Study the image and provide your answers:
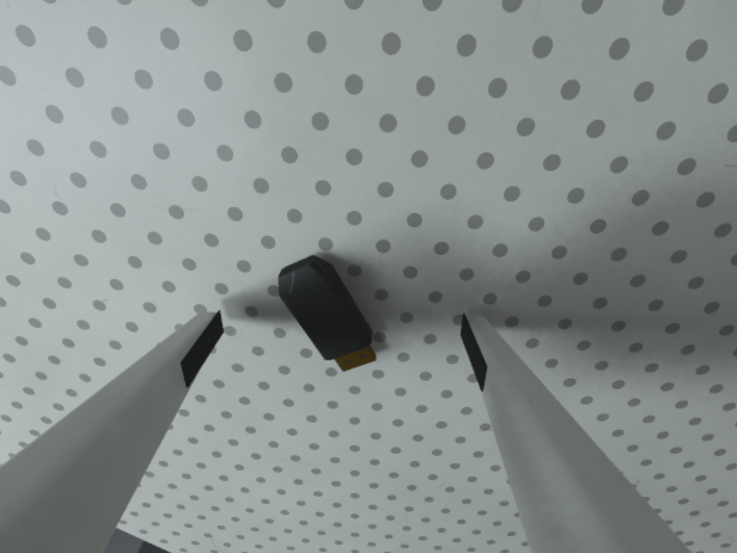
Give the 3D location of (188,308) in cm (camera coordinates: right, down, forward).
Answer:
(-6.7, 1.2, 14.3)

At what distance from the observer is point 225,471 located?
194 mm

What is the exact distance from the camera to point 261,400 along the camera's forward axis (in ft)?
0.547

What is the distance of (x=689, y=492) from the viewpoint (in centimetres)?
18.6

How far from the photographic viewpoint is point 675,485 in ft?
0.602

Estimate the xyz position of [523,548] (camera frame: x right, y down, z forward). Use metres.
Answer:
(0.087, 0.154, 0.219)

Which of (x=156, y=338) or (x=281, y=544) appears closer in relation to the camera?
(x=156, y=338)

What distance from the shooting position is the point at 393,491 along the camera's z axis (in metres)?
0.196

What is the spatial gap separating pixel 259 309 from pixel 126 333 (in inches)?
2.19

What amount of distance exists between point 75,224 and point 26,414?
11.2 centimetres

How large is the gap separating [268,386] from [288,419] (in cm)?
2.1

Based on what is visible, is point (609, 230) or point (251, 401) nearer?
point (609, 230)

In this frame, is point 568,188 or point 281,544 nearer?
point 568,188

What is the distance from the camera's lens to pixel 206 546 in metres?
0.233

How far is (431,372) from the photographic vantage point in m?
0.154

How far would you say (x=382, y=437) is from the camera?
0.575ft

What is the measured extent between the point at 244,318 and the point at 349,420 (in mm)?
66
